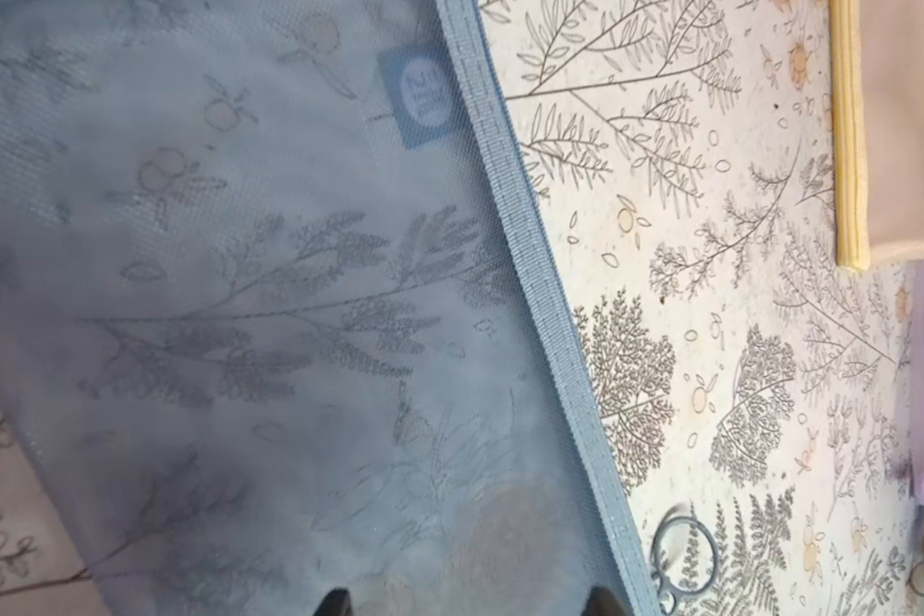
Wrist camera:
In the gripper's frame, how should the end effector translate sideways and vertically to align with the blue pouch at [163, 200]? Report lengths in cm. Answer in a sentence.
Aligning the claw with the blue pouch at [163, 200] in the gripper frame takes 5.7 centimeters to the left and 5.1 centimeters up.
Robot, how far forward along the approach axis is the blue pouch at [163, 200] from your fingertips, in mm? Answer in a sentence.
The remaining forward travel before the fingers are even with the blue pouch at [163, 200] is 38 millimeters.
